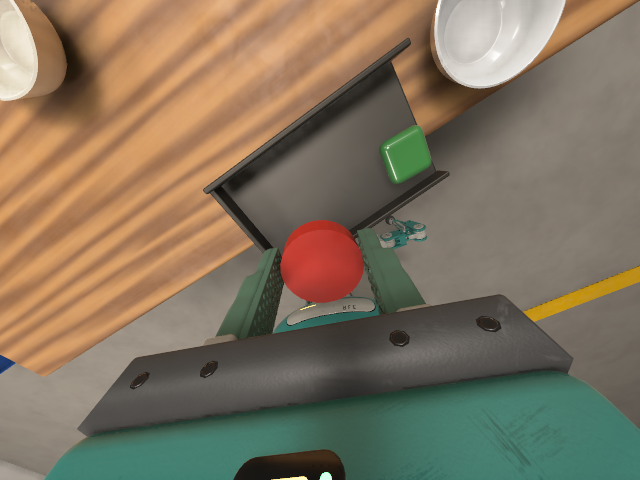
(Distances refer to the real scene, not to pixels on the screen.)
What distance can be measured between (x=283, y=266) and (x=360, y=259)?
0.05m

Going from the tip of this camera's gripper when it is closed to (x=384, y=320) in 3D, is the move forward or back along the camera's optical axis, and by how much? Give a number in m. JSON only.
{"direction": "back", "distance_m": 0.092}

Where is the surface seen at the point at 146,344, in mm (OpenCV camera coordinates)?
(-1227, 739, 1597)

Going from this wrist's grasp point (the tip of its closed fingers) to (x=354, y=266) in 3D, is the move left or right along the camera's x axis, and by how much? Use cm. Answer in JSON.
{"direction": "right", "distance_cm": 2.1}

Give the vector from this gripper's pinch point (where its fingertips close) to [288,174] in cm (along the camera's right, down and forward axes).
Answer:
(-3.5, -7.9, 9.4)

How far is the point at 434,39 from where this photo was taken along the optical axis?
23.1 centimetres

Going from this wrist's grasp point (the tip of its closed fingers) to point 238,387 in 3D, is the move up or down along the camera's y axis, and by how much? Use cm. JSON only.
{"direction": "down", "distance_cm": 2.7}

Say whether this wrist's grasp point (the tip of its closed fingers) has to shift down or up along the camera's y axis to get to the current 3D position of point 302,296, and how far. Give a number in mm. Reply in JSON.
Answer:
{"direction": "down", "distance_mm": 29}

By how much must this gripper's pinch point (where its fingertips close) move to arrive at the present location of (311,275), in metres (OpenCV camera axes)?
(-0.006, 0.015, -0.011)

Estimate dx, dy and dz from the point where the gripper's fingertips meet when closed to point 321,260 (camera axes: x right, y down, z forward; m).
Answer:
(0.001, 0.005, -0.014)

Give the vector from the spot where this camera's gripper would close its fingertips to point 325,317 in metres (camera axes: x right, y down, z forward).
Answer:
(0.010, 0.140, 0.279)

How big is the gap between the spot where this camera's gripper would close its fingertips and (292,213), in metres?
0.12

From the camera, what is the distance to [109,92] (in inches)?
11.48

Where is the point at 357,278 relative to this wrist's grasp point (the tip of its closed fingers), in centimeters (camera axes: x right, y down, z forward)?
(2.4, 1.7, -0.8)

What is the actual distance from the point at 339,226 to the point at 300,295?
0.05 meters

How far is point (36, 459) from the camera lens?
2.36 meters

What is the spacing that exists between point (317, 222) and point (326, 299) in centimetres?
5.1

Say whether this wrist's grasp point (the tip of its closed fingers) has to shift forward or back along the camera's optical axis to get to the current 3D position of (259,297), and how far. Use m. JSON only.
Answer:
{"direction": "back", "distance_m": 0.047}

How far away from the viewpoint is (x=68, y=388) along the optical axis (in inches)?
71.73

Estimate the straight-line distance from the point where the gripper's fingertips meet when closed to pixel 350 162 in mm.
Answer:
141
